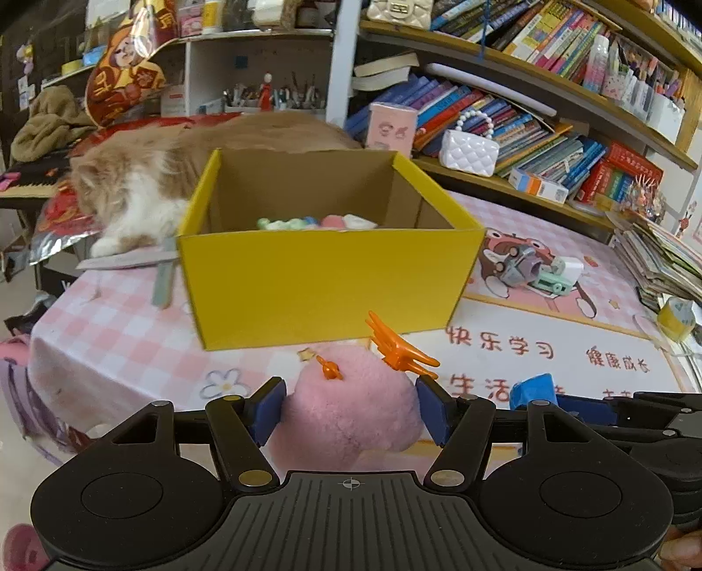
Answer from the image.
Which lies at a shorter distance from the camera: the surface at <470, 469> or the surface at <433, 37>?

The surface at <470, 469>.

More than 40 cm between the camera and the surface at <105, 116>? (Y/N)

Y.

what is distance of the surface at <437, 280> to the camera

27.0 cm.

